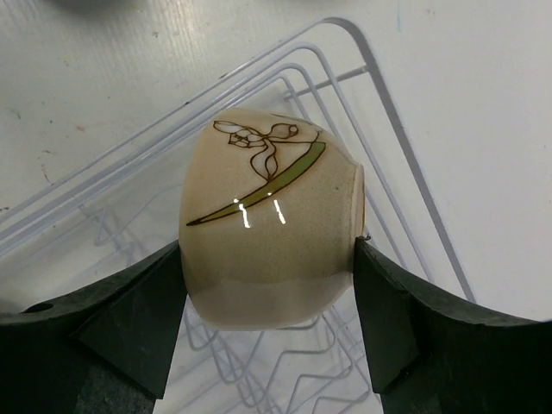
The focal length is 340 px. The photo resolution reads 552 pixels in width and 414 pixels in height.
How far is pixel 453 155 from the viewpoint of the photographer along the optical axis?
338mm

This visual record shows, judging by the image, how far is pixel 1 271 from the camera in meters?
0.25

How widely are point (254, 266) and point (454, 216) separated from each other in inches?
11.69

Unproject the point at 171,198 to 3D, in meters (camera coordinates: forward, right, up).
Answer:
(0.272, -0.090, 0.005)

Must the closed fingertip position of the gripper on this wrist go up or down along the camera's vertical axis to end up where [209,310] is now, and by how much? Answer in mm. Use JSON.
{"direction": "down", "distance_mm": 25}

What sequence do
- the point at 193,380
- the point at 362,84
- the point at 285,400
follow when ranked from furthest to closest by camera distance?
the point at 285,400 > the point at 193,380 > the point at 362,84

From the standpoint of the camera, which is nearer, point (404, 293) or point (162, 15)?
point (404, 293)

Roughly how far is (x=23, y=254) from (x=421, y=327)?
11.32 inches

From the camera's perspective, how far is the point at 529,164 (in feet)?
1.21

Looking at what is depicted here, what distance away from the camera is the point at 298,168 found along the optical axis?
13.5 centimetres

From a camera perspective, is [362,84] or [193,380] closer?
[362,84]

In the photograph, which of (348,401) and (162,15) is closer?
(162,15)

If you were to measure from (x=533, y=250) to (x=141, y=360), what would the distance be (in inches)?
18.01

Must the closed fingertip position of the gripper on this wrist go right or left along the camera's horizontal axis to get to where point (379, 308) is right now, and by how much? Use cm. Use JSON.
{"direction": "right", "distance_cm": 3.5}

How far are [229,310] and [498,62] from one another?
1.151 ft

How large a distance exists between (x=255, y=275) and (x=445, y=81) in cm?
28.5

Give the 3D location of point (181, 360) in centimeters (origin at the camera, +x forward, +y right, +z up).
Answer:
(30.7, -9.2, -14.1)

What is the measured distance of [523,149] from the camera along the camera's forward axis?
1.185 feet

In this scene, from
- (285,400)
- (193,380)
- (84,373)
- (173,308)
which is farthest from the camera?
(285,400)

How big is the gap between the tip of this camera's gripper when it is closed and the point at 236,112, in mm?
62

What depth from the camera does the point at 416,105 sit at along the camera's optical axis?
0.31 metres

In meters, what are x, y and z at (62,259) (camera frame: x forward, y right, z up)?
(0.260, -0.170, -0.042)

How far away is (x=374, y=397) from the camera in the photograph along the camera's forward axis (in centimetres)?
38.3

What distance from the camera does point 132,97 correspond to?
24.8 centimetres

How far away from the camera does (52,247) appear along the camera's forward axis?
0.839 ft

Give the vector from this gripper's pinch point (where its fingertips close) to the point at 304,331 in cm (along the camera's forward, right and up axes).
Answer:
(18.8, 2.6, -10.7)

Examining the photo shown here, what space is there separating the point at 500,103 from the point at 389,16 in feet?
0.49
